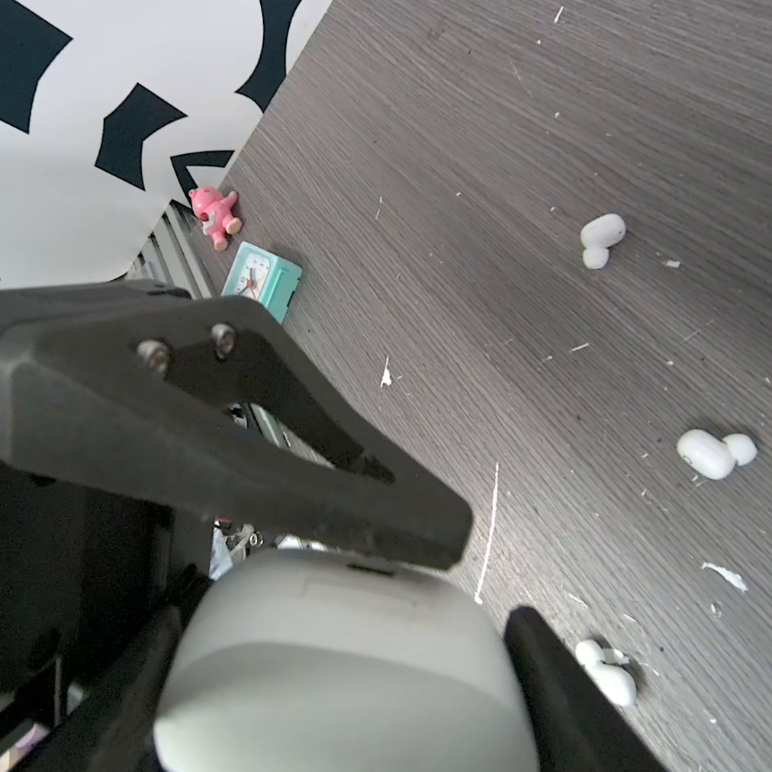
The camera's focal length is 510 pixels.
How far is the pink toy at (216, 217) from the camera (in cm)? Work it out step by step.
True size ≈ 6.1 cm
Opposite edges: (212, 187), (222, 249)
Apparent size = √((222 - 212)² + (249 - 187)²) = 63 px
Distance = focal length × true size / apparent size = 510 × 6.1 / 63 = 49.4 cm
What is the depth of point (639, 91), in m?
0.285
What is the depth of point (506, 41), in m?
0.354
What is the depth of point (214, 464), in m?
0.081
